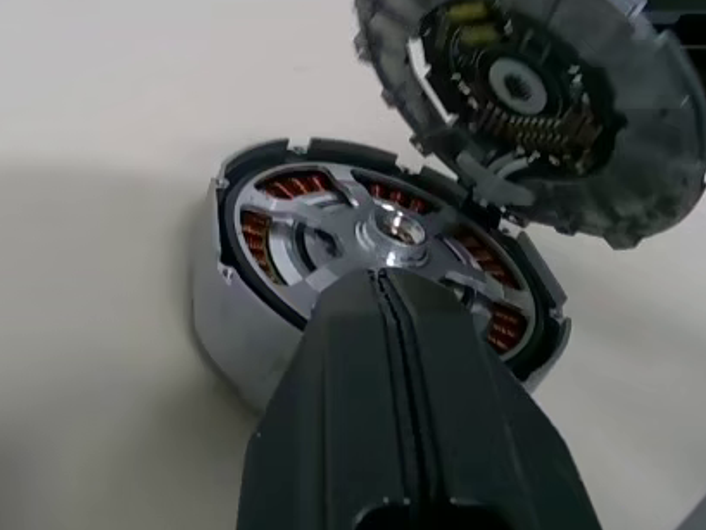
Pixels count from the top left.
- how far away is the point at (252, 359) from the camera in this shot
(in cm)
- 14.1 centimetres
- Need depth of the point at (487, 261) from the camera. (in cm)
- 17.2 centimetres
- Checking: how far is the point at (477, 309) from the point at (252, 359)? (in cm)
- 5.1 centimetres
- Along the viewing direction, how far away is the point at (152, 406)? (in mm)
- 144 millimetres
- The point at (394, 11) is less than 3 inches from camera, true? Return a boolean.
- False
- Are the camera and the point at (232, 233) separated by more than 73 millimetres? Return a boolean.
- True
